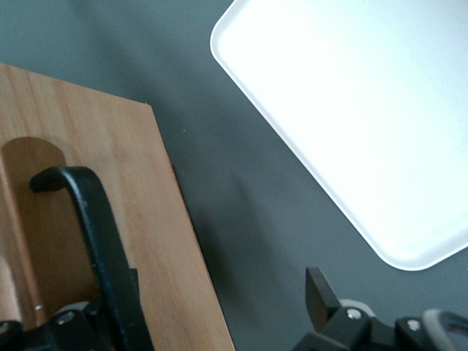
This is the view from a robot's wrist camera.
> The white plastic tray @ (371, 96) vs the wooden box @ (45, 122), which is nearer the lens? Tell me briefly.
The wooden box.
